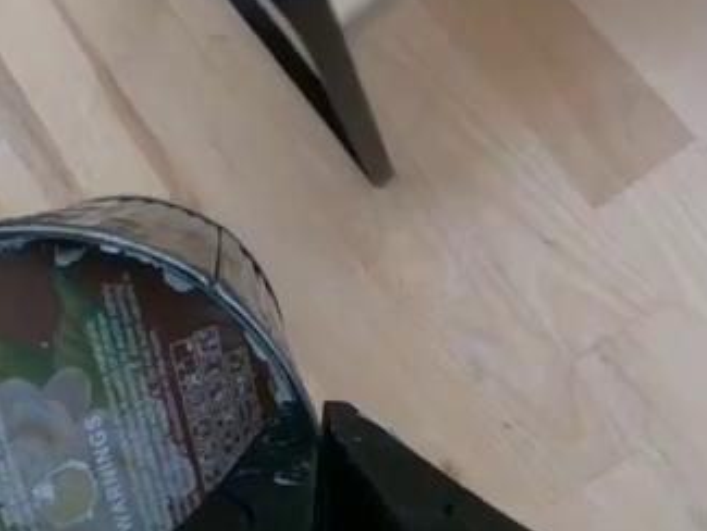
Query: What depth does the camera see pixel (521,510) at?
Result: 0.306 m
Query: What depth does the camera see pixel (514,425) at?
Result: 0.312 m
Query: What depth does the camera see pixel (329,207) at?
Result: 0.338 m
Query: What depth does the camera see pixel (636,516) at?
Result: 0.299 m
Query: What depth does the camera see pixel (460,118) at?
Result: 0.334 m
